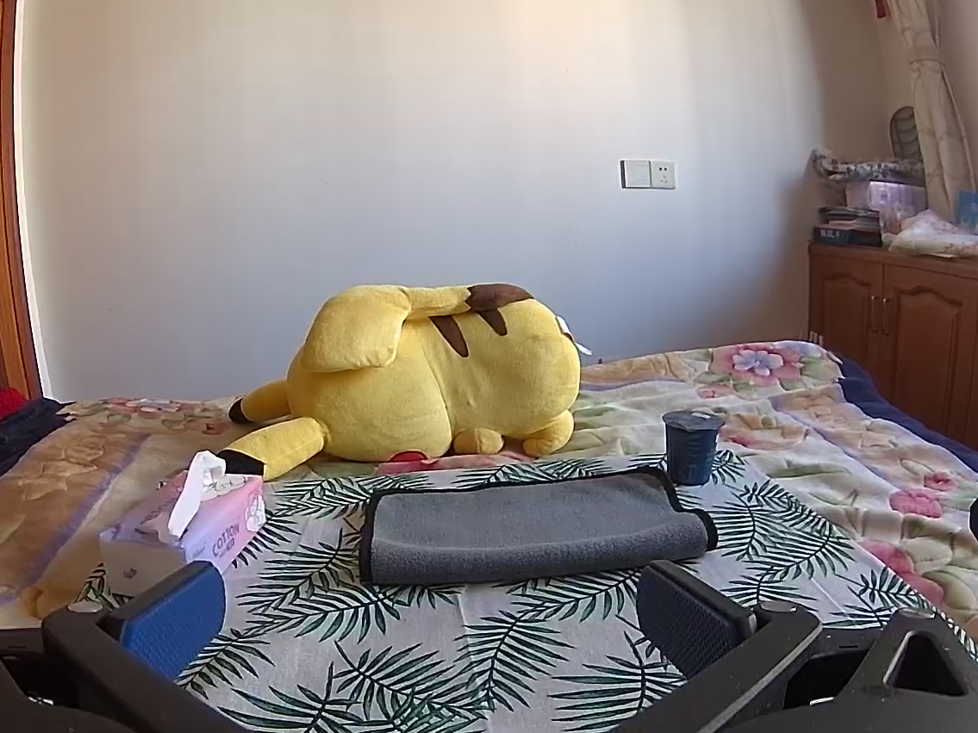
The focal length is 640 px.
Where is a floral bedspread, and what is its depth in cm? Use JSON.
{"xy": [867, 500], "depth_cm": 59.5}
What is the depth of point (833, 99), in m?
1.62
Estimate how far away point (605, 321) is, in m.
1.82
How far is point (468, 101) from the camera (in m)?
1.62
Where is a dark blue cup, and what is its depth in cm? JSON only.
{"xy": [689, 430], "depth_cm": 61.6}
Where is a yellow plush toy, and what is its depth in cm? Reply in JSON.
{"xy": [393, 371], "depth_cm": 77.5}
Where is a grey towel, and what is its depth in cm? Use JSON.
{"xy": [517, 531], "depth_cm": 54.1}
